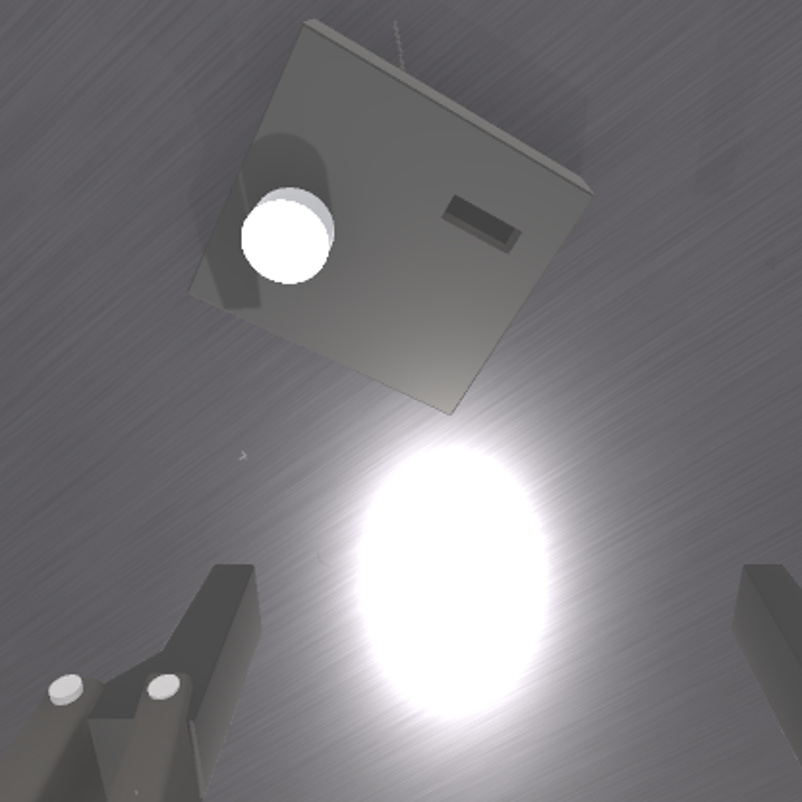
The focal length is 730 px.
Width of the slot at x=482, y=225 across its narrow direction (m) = 0.006
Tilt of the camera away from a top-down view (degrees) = 31
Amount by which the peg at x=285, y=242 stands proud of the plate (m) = 0.010
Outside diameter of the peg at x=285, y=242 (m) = 0.018
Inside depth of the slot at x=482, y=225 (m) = 0.008
